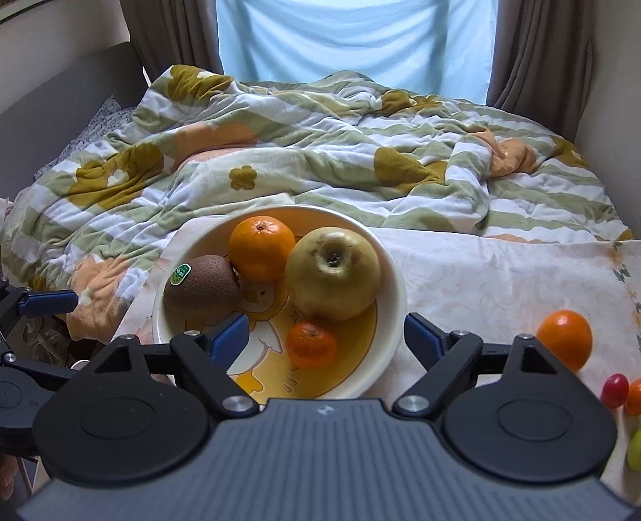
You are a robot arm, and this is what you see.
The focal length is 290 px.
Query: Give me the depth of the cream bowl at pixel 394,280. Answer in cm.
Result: 21.6 centimeters
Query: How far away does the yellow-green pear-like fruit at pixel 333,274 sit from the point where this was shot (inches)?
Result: 7.6 inches
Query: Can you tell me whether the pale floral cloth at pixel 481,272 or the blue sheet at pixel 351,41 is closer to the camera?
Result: The pale floral cloth
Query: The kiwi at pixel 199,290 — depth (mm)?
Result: 203 millimeters
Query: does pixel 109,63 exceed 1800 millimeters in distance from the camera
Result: No
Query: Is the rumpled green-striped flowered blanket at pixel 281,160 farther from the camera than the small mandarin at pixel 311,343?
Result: Yes
